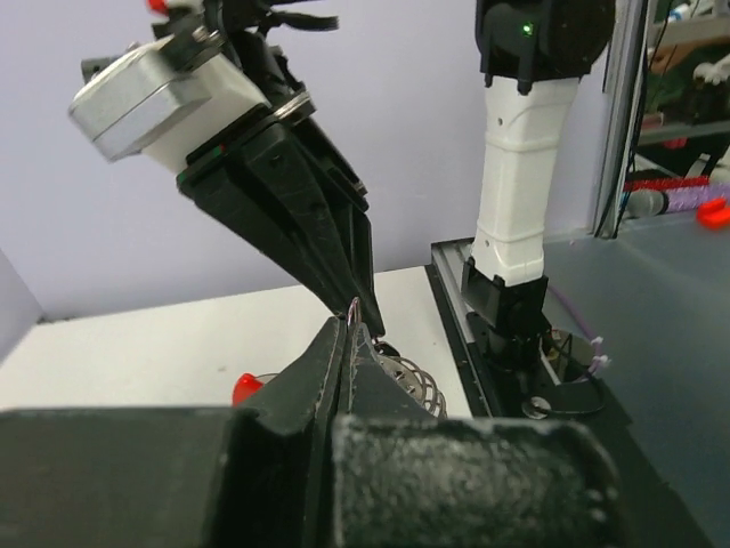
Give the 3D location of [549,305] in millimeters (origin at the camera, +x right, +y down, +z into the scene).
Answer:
(269, 38, 645)

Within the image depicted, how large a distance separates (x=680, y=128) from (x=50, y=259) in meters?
1.44

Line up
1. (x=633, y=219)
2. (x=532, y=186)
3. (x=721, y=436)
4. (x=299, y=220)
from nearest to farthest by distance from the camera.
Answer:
(x=299, y=220), (x=532, y=186), (x=721, y=436), (x=633, y=219)

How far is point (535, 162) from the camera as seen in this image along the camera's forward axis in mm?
395

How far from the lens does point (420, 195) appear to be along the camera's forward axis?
759 millimetres

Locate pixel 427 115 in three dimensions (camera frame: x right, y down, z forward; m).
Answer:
(0.099, -0.250, 0.686)

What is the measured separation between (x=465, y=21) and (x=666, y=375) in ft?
1.71

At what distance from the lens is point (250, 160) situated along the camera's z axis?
205 millimetres

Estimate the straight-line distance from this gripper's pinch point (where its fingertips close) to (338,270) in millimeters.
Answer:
91

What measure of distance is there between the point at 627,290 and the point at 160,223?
2.442ft

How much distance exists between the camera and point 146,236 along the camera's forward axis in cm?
77.1

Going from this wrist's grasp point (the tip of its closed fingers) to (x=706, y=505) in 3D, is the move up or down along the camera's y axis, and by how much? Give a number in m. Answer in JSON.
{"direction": "down", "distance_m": 0.183}

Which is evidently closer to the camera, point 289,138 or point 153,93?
point 153,93

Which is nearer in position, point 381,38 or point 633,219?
point 381,38

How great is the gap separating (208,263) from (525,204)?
579mm

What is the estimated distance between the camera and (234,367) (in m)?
0.63

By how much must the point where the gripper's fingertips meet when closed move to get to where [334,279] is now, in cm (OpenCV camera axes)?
(-1.0, -1.7, 9.0)

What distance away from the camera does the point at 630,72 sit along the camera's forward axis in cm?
62.3

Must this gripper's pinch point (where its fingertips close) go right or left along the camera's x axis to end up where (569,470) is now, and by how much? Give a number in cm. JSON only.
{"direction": "right", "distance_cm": 1.9}

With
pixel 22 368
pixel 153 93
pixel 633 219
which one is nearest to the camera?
pixel 153 93

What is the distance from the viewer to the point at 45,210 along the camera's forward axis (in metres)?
0.73

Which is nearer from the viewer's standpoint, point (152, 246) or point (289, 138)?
point (289, 138)

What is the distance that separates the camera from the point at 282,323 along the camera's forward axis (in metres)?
0.70

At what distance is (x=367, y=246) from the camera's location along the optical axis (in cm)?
27.7

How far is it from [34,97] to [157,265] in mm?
306

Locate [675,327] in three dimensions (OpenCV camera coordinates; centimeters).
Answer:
(40.3, 6.2, 57.1)

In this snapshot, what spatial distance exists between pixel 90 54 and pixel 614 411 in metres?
0.81
